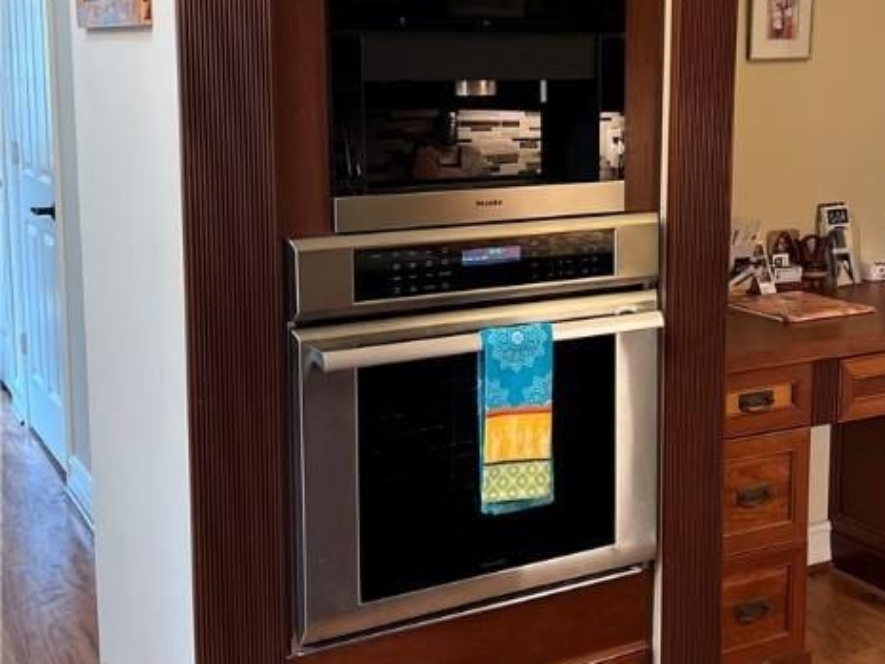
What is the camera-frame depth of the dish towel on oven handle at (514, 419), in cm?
236.7
